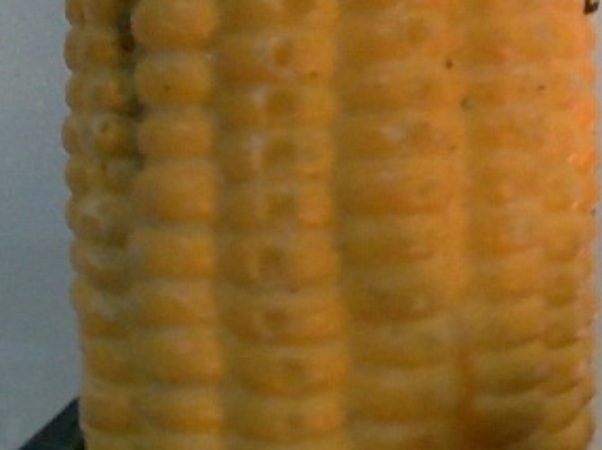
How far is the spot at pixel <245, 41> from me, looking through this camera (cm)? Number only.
6.2
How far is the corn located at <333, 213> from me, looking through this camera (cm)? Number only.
6.2
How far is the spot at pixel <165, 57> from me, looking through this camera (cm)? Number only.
6.4
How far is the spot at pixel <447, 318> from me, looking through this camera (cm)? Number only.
6.4
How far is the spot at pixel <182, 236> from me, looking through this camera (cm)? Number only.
6.4
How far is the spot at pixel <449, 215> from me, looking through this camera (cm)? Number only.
6.3
